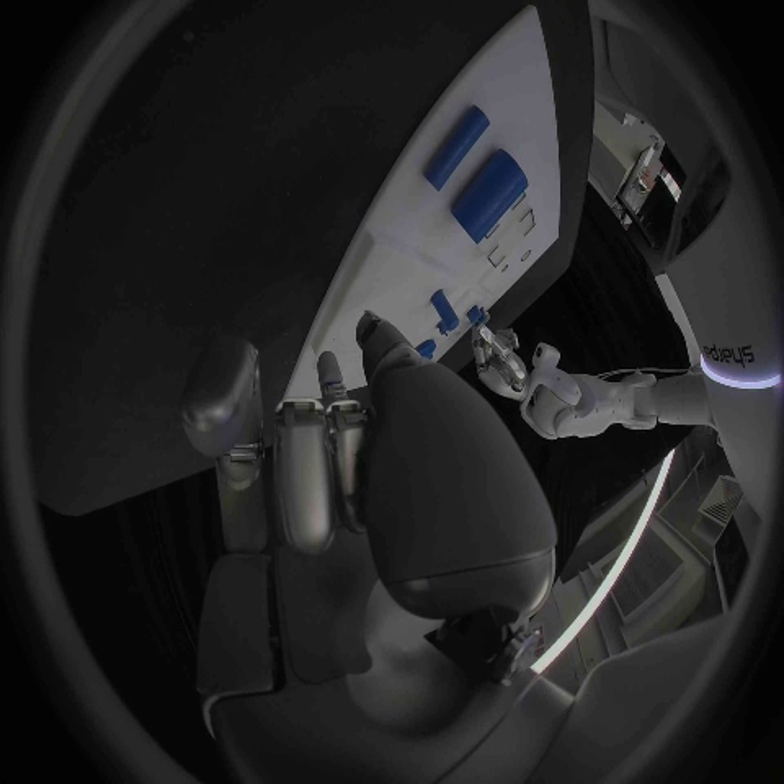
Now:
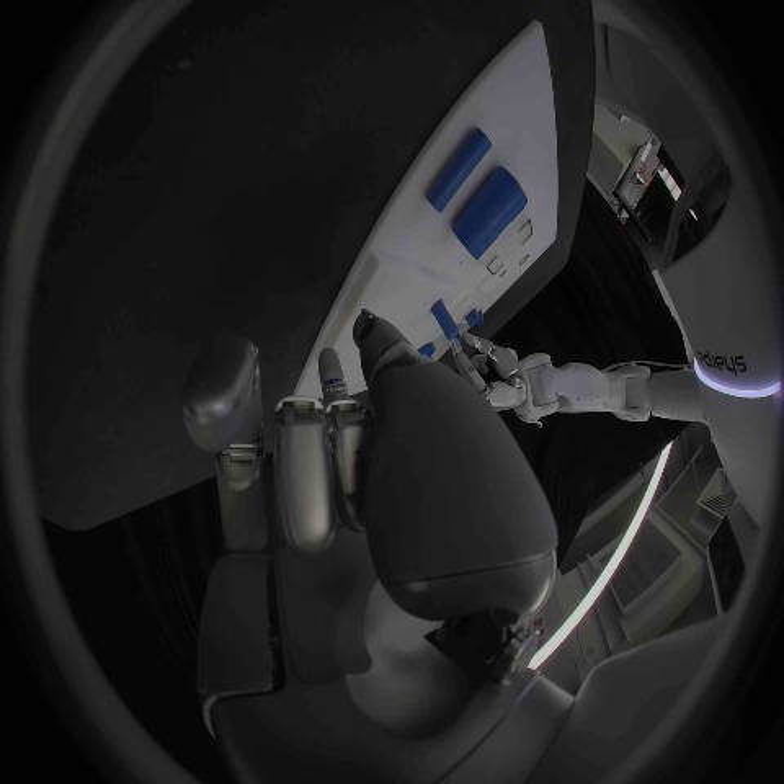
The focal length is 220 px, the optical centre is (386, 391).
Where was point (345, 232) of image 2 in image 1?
[341, 208]
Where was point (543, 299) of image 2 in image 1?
[545, 304]
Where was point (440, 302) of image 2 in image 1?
[440, 292]
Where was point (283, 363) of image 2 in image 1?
[277, 348]
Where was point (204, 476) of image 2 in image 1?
[202, 466]
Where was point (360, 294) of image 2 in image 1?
[356, 274]
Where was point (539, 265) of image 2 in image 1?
[542, 264]
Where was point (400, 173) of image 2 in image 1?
[398, 150]
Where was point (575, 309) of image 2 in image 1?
[578, 314]
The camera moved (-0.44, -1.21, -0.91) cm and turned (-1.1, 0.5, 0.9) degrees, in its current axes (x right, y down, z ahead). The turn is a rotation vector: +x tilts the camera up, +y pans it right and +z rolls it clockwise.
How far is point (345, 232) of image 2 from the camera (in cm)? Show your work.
Same point in image 1: (341, 208)
Lens distortion: too large to triangulate
Depth ~ 12.4 cm
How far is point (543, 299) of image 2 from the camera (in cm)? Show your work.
Same point in image 1: (545, 304)
Lens distortion: too large to triangulate
Depth ~ 118.6 cm
